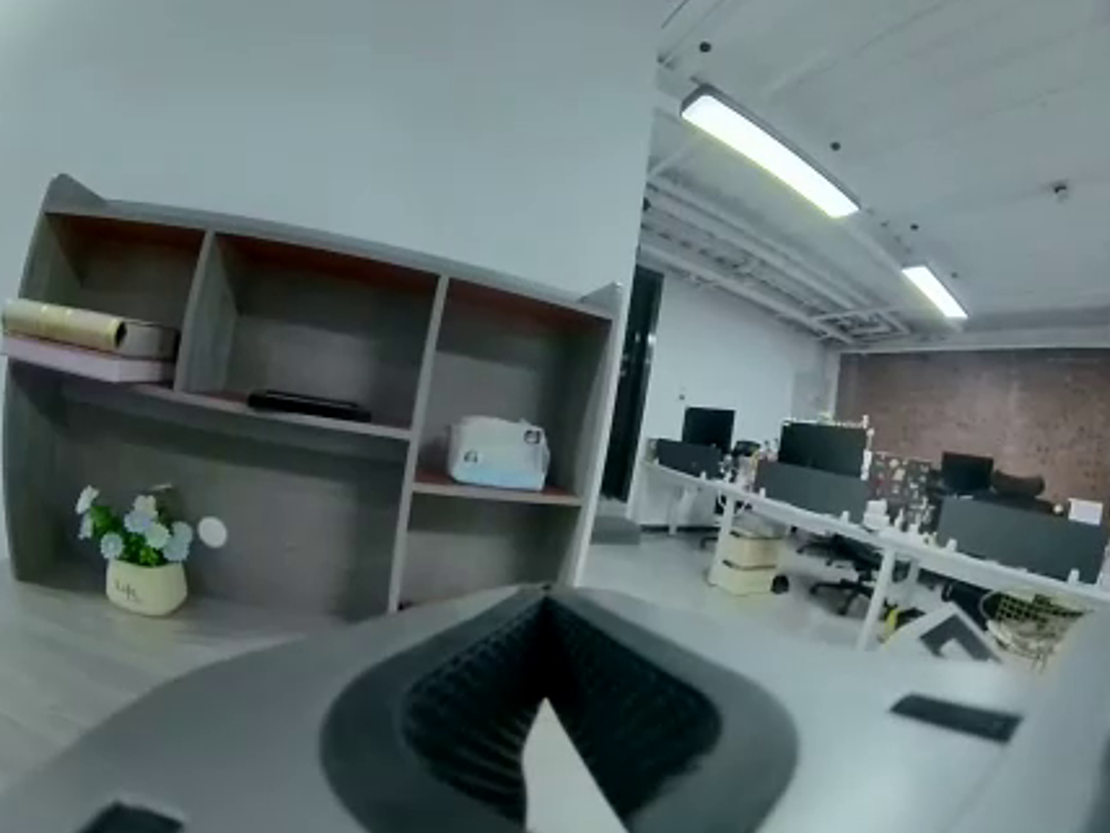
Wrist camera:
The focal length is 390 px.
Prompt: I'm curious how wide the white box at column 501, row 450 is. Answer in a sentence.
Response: The white box at column 501, row 450 is approximately 3.7 inches in width.

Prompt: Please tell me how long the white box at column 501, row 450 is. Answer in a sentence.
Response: Measured along its longest side, the white box at column 501, row 450 is about 5.5 inches.

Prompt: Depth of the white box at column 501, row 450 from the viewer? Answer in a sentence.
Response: The camera is separated from the white box at column 501, row 450 by 21.3 inches.

